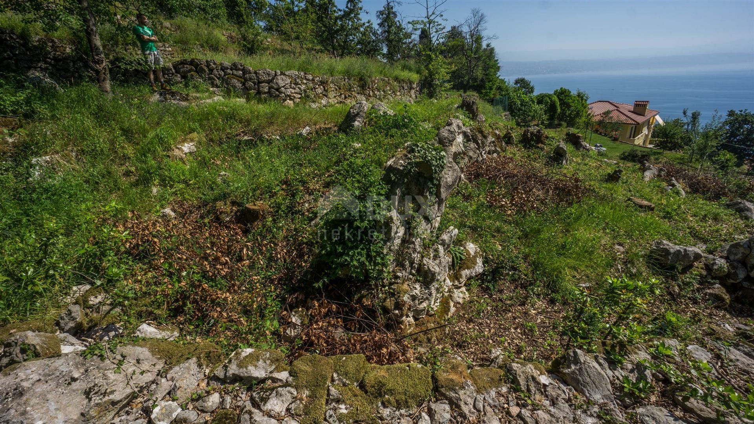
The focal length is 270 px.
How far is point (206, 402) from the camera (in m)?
2.357
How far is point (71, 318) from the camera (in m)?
2.818
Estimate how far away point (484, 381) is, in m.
2.953
